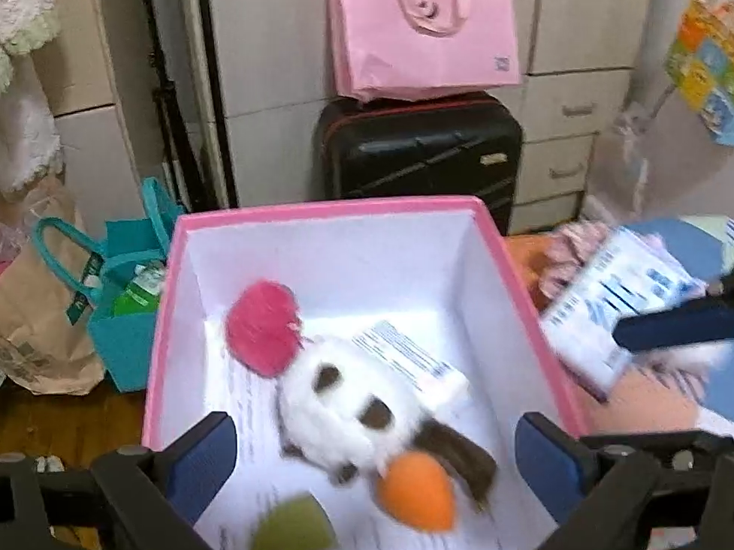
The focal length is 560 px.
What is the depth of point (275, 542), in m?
0.280
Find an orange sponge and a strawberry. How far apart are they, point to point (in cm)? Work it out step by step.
Orange sponge: at (415, 491), depth ≈ 30.0 cm
Strawberry: at (262, 329), depth ≈ 37.6 cm
Offset across the image ≈ 13.1 cm
Depth offset = 37.6 - 30.0 = 7.6 cm
Distance = √(offset across the image² + depth offset²) = √(13.1² + 7.6²) = 15.1 cm
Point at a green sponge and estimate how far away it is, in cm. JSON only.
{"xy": [291, 532], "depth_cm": 28.2}
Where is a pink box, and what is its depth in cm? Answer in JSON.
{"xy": [322, 211], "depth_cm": 36.6}
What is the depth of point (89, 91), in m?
0.956
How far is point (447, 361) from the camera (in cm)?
40.8
